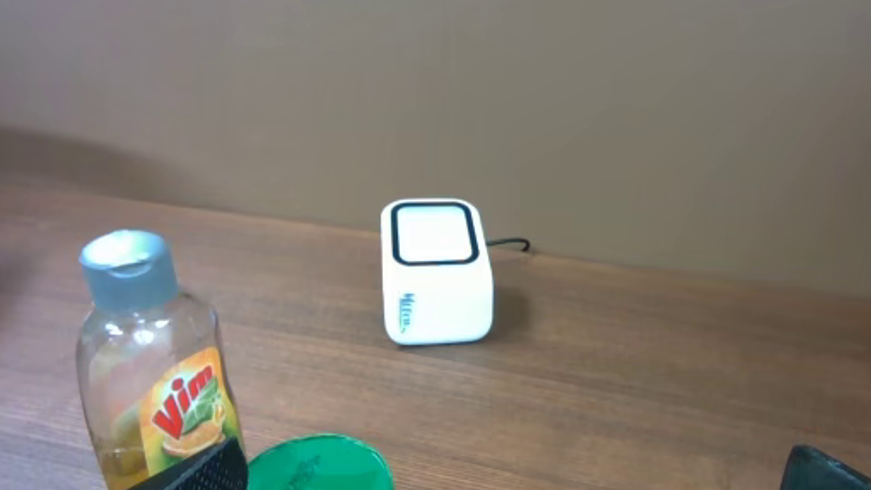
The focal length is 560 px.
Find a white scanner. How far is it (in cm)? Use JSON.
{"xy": [438, 272], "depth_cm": 44.7}
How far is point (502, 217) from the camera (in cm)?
63.8
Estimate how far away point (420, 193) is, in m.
0.647
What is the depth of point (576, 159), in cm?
59.2
